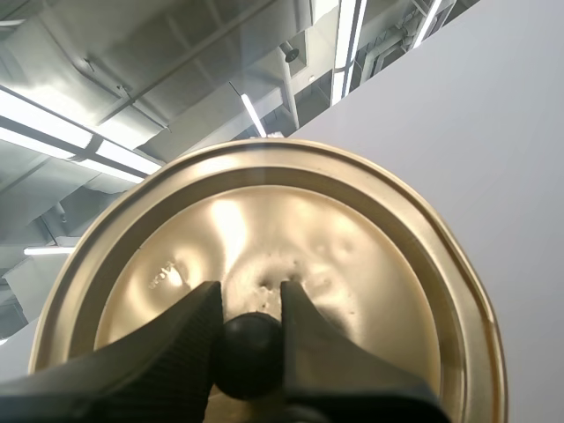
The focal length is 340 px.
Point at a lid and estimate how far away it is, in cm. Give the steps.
Pixel: (352, 265)
Edges: (79, 245), (484, 294)
Size in pixels = √((484 − 79)² + (294 − 245)²) = 408 px
True size ≈ 15.2 cm
Distance from the camera = focal length × true size / size in pixels = 340 × 15.2 / 408 = 12.7 cm
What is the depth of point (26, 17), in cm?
140.8
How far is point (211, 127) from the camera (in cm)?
262.6
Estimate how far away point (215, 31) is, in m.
1.892
